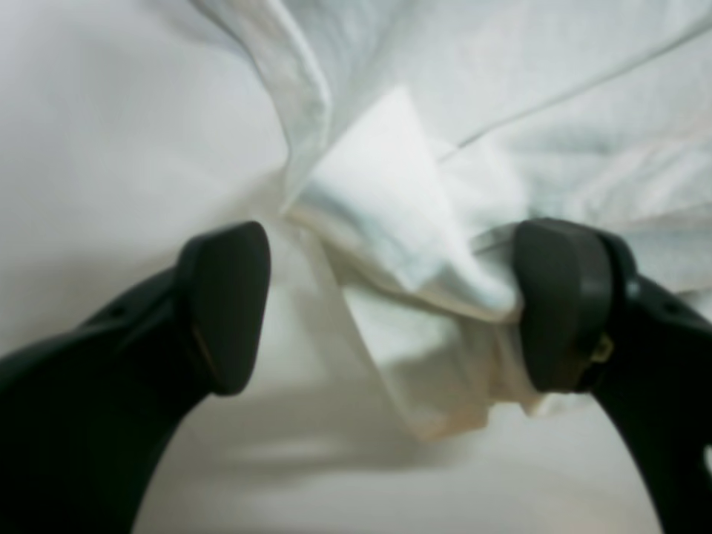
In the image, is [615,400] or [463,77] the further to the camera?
[463,77]

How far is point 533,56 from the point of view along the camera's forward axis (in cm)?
10.9

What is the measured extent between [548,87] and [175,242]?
0.160m

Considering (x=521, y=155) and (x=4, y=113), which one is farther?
(x=4, y=113)

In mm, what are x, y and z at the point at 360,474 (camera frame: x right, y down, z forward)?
(2, 97, 187)

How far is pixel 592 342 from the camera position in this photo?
70mm

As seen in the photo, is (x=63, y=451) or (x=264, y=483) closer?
(x=63, y=451)

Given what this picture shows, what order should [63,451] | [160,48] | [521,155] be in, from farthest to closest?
[160,48] → [521,155] → [63,451]

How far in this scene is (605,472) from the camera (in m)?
0.137

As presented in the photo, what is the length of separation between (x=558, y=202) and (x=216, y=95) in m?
0.128

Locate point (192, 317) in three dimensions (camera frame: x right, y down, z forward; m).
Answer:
(-0.030, 0.010, 0.079)

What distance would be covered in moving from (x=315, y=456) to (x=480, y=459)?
0.080 meters

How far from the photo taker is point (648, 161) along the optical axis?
10.6 cm

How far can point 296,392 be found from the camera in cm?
18.8

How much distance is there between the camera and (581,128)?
10.9 centimetres

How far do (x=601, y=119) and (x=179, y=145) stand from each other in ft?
0.504

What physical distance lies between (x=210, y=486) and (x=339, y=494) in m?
0.083

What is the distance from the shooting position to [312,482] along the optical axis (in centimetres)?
20.2

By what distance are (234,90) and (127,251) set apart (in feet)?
0.318

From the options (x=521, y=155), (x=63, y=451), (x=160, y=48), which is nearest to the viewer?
(x=63, y=451)

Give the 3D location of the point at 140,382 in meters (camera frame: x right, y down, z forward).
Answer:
(-0.037, 0.020, 0.075)

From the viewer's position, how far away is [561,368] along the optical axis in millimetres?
75

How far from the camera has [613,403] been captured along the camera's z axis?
74 mm
